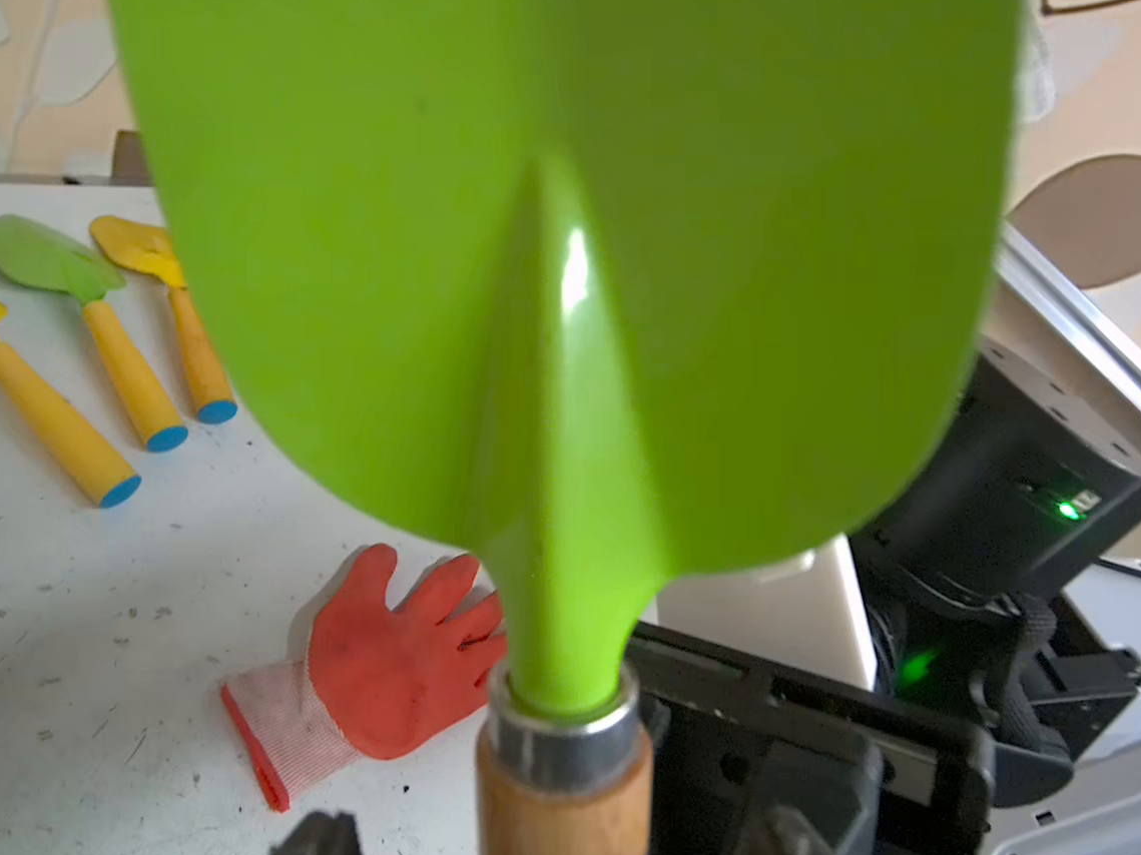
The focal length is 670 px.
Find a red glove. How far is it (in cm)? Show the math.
Pixel: (393, 682)
Endpoints: (241, 735), (453, 613)
Apparent size = √((453 − 241)² + (735 − 613)²) = 245 px
True size ≈ 15.7 cm
Depth = focal length × true size / apparent size = 670 × 15.7 / 245 = 42.9 cm
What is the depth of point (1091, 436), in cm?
16.9
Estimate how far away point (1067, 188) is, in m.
0.53
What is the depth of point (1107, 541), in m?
0.17
